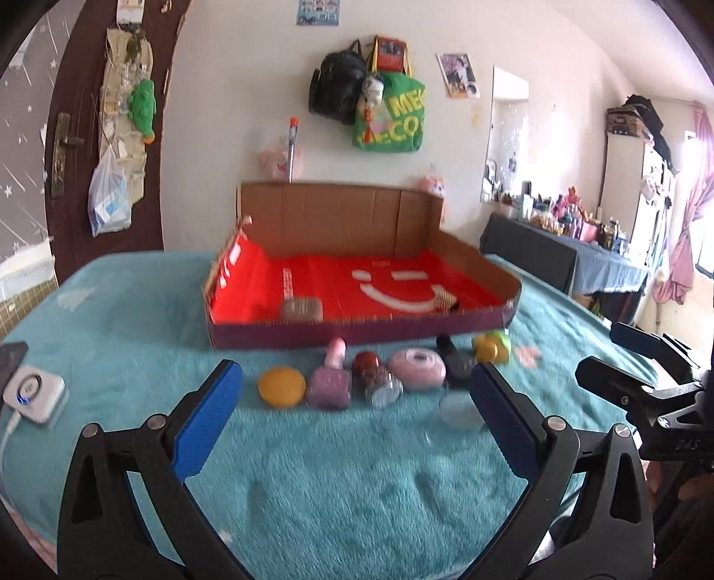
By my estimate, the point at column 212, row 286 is 23.7cm from the camera.
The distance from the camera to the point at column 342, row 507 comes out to 12.5cm.
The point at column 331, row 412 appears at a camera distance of 19.6cm.
